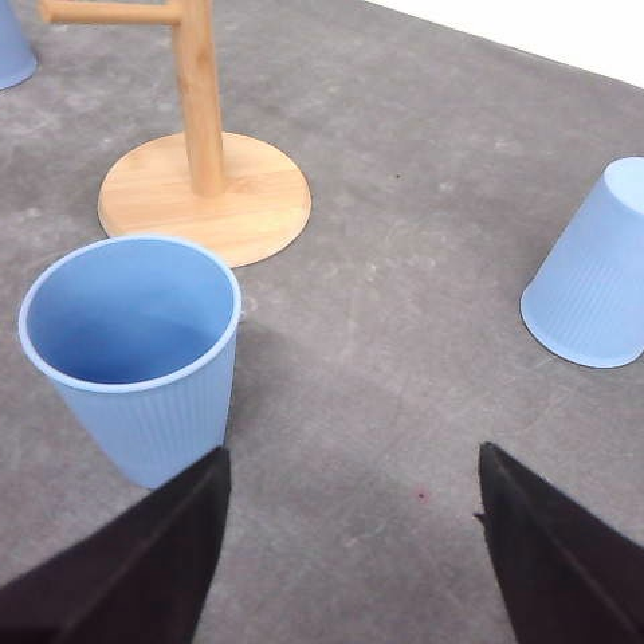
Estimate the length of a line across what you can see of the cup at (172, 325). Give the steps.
Real size ~ 8.1 cm
Edge pixels: (70, 407), (234, 276)
Apparent size = sqrt((234 - 70)**2 + (407 - 276)**2) = 210 px
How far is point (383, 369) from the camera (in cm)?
36.6
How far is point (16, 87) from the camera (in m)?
0.528
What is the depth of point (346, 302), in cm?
39.9
